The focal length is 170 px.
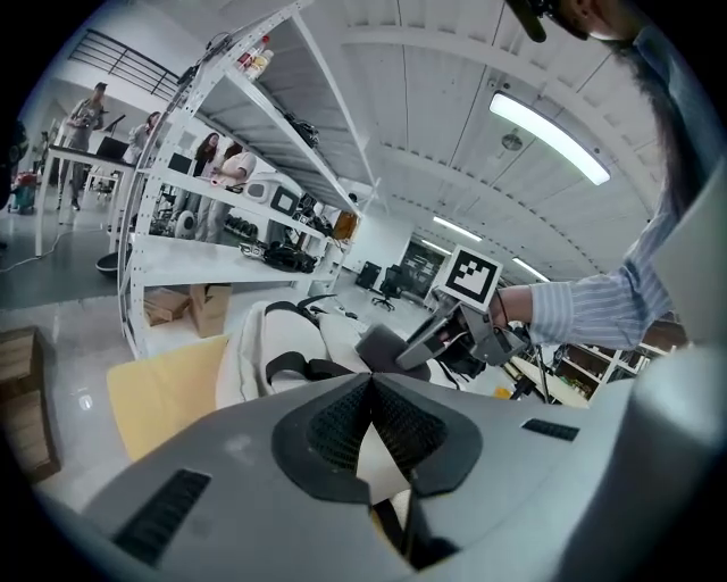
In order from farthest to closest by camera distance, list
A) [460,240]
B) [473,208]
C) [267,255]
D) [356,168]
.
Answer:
[460,240]
[473,208]
[356,168]
[267,255]

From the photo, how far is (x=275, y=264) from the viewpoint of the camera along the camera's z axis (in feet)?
4.226

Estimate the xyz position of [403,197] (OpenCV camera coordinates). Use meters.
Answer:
(0.961, -2.497, 4.213)

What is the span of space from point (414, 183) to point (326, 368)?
409.4 centimetres

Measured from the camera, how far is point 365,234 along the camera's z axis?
207.66 inches

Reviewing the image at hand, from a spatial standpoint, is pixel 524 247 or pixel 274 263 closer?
pixel 274 263

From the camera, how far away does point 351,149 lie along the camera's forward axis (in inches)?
51.77

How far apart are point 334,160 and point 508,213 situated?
3.057 meters

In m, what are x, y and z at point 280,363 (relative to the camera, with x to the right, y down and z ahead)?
(-0.093, 0.077, 0.162)

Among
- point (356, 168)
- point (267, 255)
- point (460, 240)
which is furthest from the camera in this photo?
point (460, 240)

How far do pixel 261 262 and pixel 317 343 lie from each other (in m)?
1.248

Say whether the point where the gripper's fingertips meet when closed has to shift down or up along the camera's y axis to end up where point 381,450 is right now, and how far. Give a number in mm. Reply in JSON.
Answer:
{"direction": "down", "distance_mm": 95}

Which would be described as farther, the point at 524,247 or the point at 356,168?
the point at 524,247

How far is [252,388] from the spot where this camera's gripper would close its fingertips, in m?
0.123

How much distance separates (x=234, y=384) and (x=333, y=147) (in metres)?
1.955

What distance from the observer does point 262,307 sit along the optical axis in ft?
1.016

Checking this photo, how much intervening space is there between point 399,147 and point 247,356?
339.4 centimetres

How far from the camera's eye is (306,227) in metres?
1.189

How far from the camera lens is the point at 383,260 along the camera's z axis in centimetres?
518.1

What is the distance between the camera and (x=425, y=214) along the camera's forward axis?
14.887 feet

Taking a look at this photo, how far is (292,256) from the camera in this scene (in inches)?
55.47

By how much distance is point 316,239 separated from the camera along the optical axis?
7.449ft

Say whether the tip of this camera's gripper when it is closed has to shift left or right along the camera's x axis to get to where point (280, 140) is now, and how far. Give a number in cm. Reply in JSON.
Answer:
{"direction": "left", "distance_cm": 52.1}

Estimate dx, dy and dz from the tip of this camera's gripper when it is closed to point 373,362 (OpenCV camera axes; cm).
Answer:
(0.0, 5.3, 13.4)

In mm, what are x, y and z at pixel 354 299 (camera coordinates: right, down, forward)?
(-302, 211, 4037)

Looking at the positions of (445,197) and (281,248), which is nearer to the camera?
(281,248)

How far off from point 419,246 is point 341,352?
16.888 ft
